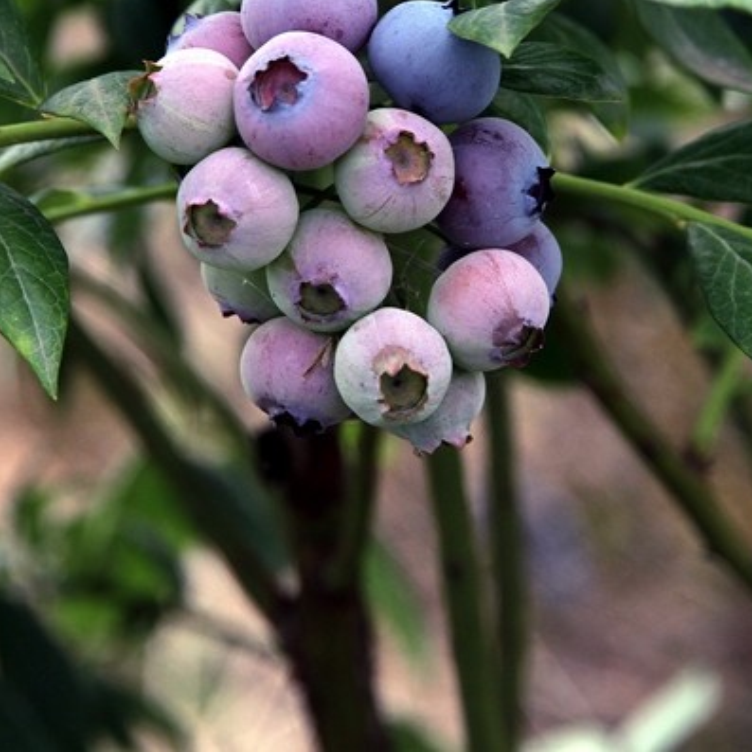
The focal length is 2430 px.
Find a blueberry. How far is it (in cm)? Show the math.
Position in the image: (300, 101)
Edge pixels: (271, 163), (328, 38)
Apparent span = √((328 − 271)² + (163 − 38)²) = 137 px
True span ≈ 1.4 cm
Distance from the camera = focal length × true span / apparent span = 2430 × 1.4 / 137 = 24.8 cm
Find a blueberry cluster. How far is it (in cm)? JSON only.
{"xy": [353, 199], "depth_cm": 25.6}
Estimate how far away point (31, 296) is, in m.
0.263
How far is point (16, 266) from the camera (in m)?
0.265
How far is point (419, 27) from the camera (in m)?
0.255
